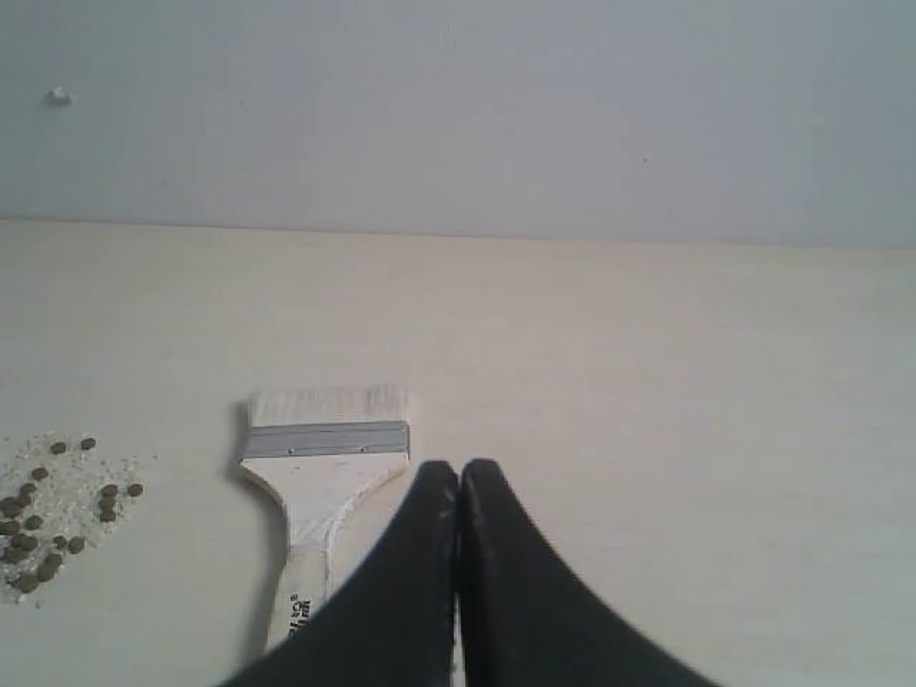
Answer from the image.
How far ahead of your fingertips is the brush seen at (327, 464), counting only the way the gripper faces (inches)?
Approximately 9.8 inches

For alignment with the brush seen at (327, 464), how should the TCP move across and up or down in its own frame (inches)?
2.9 inches to the left, 5.8 inches down

